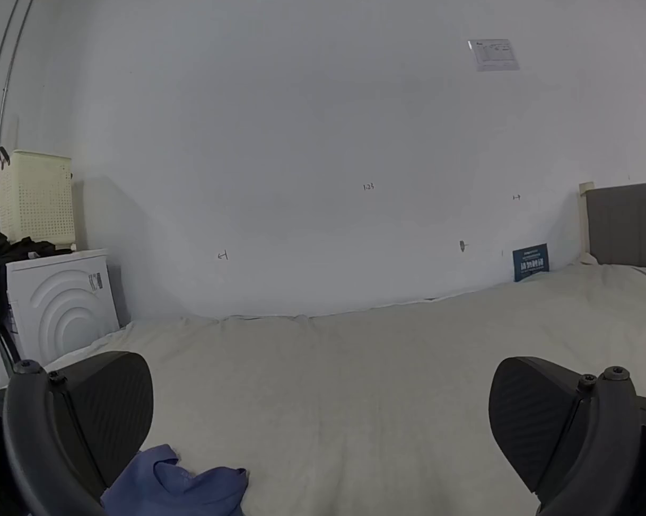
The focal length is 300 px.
[request] Give the depth of point (294, 160) relative to the camera. (Unit: meters)
[reply] approx. 1.155 m
[request] Can you tell how far point (516, 43) is from the camera (meters)?
[reply] approx. 0.939 m
[request] Determine the distance from point (294, 160) to point (516, 43). (Unit: meters)
[reply] approx. 1.171 m
